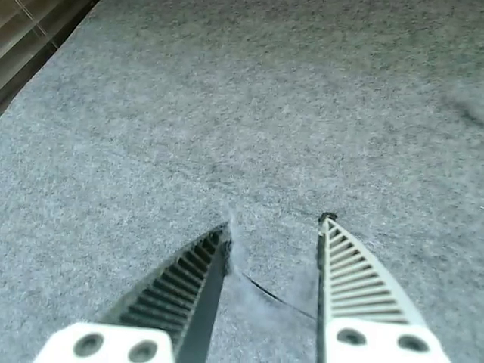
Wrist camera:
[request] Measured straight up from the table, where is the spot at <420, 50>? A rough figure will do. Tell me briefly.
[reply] Its height is 0 centimeters.
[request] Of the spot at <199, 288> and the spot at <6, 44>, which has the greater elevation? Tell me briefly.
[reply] It's the spot at <199, 288>.
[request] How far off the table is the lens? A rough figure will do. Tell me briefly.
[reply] The camera is at 21 centimeters.
